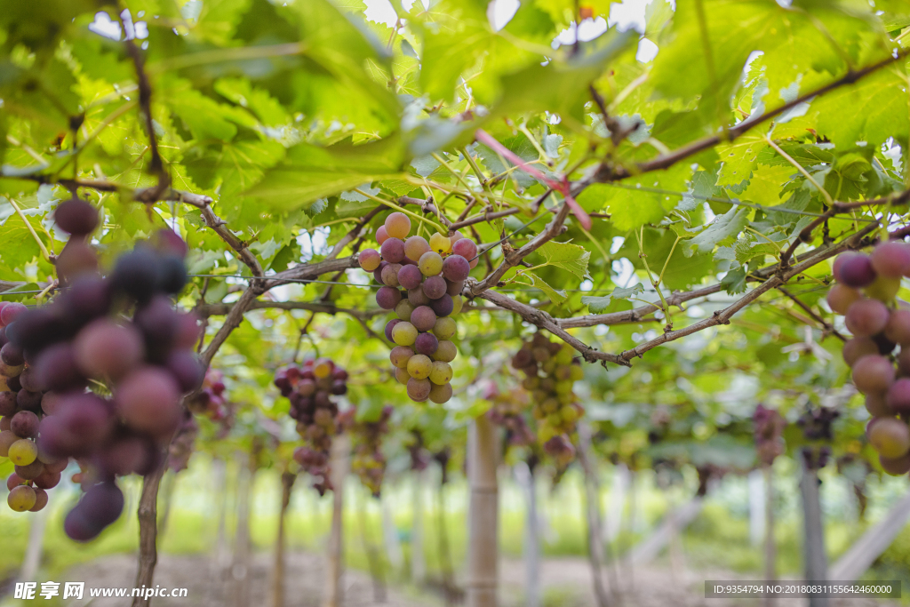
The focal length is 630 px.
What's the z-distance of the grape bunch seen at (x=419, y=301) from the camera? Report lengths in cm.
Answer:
approx. 58.9 centimetres
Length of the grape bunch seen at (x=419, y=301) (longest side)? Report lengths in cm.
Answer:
approx. 17.5 centimetres
